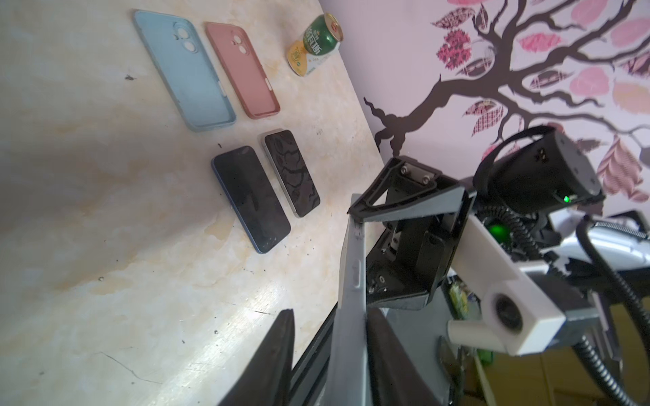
Query: Looking at this photo, would you say the surface at (247, 24) is nearer to the camera than the surface at (255, 235)?
Result: no
Query: What is the true 3D distance from the surface at (354, 166) to the surface at (494, 14)? In mm, please. Just the number.
Result: 485
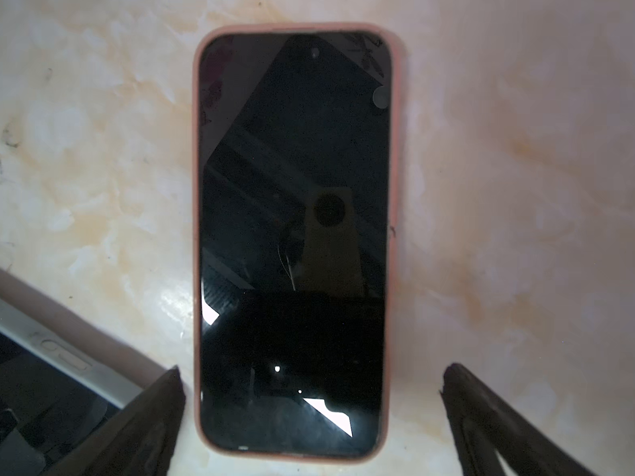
Query: What is the true 3D distance from the surface at (197, 253) to the surface at (329, 217)? In mm, please. Just the number.
Result: 53
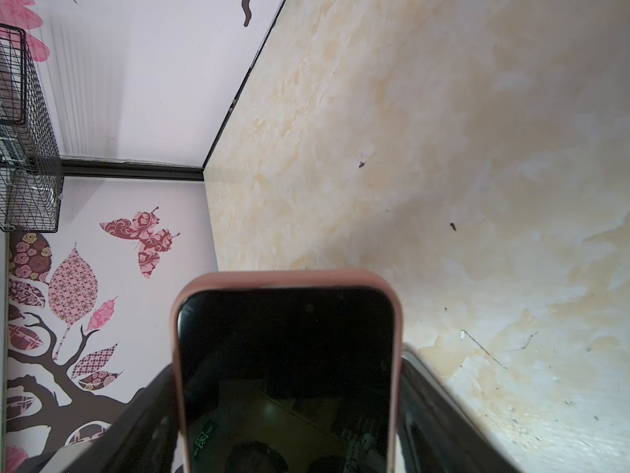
Query: What is the true 3D distance from the surface at (65, 174) to the surface at (550, 230)? In mm, please. Just the number.
Result: 897
